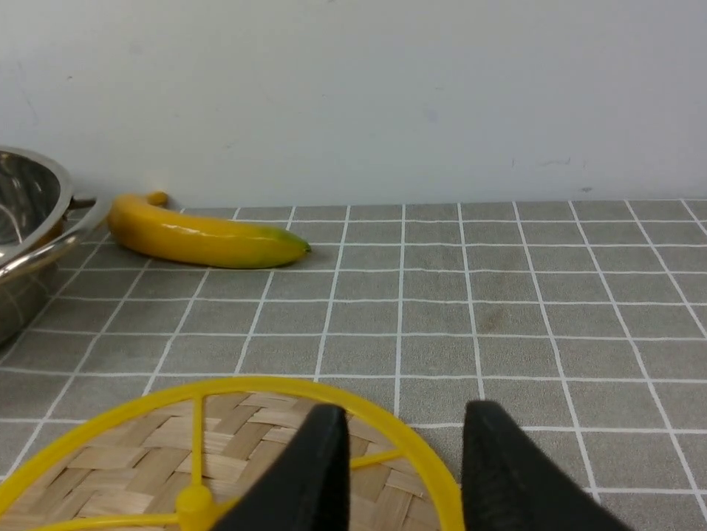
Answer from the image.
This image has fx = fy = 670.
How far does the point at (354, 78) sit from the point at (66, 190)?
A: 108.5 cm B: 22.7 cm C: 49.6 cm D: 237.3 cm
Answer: B
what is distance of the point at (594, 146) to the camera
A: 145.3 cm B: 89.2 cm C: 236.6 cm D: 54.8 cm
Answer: D
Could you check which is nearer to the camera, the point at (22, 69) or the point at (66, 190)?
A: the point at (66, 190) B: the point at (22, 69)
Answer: A
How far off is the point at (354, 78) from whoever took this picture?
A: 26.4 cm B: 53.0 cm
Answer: B
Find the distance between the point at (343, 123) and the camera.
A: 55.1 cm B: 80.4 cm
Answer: A
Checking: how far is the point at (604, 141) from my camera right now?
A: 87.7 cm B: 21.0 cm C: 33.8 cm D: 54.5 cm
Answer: D
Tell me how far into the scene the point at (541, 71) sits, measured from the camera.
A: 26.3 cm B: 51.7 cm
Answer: B
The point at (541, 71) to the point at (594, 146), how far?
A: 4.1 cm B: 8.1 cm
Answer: B
